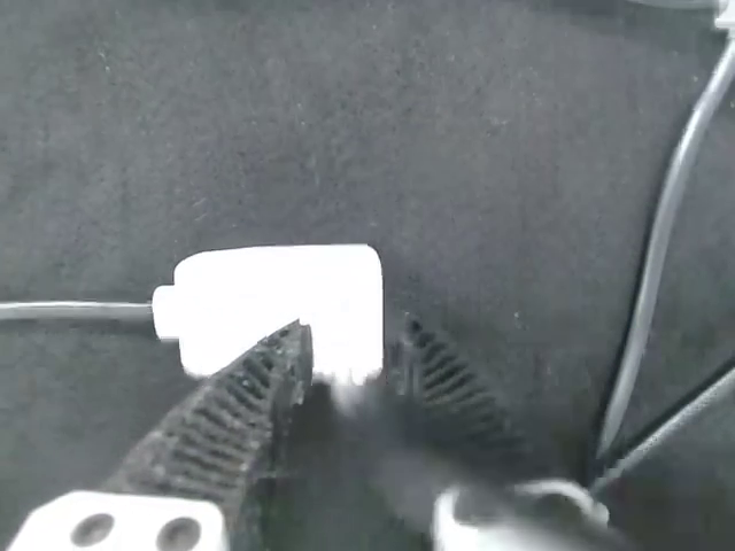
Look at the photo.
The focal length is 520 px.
Input: Give an estimate of the distance between the spot at <226, 136> and the white plug at <277, 300>. Give it in centimetres. Answer in JSON.
Output: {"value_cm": 5}
Input: What's the depth of the white plug at <277, 300> in this frame in centimetres? Answer in JSON.
Output: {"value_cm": 13}
Input: Estimate the true distance between the spot at <279, 21> and the spot at <283, 230>. Give it in centimetres. Answer in JSON.
Output: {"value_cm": 5}
Input: Tell me the distance between the spot at <670, 282> and the spot at <304, 186>. Give it in centimetres. Answer in JSON.
Output: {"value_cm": 10}
Input: Between the spot at <679, 456> and the spot at <232, 505>, what's the distance in centimetres? Answer in JSON.
Output: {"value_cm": 13}
Input: What's the camera's distance to the spot at <283, 230> in centimetres? Answer in JSON.
Output: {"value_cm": 14}
